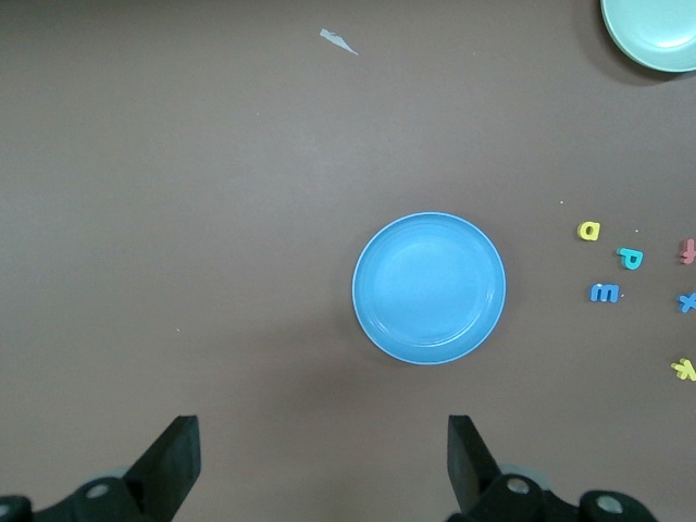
- Please report the distance between the lens and the blue plate at (429, 287). Answer in centimetres.
- roughly 55.6 cm
- please estimate depth for the spot at (657, 146)
Answer in centimetres.
- roughly 54.7 cm
- Tell me the distance from the viewpoint to the spot at (23, 402). Answer in centimetres.
- roughly 56.8 cm
- Between the spot at (273, 460) and the spot at (657, 146), how far is it (centimetres)?
- roughly 66.5 cm
- For this image, determine the depth of the spot at (8, 181). Answer in centimetres.
- roughly 53.9 cm
- How far off is the spot at (273, 460) from whoever took this picture (centimetres)?
- roughly 58.1 cm
- So how far away from us is the spot at (521, 211) in this picture (centimetres)?
- roughly 55.4 cm
